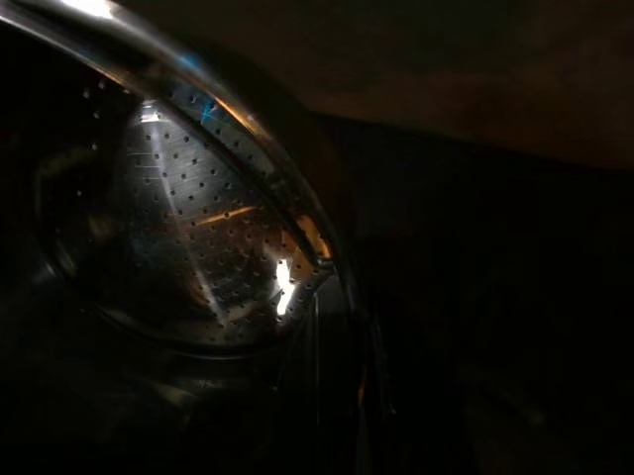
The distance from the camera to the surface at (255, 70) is 3.4 in.
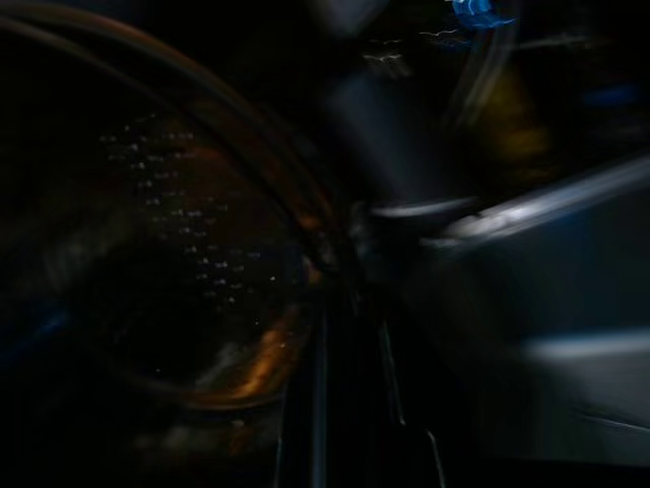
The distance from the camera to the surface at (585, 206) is 17.9 in.
